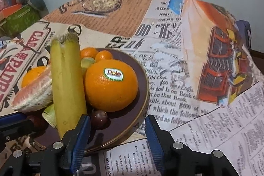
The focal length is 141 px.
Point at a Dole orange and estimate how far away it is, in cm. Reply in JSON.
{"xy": [111, 89], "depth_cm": 13.9}
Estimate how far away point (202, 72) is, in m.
0.18
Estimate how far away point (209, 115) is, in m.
0.15
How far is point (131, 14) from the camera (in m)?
0.38
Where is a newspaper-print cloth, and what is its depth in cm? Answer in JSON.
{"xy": [200, 75], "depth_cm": 18.4}
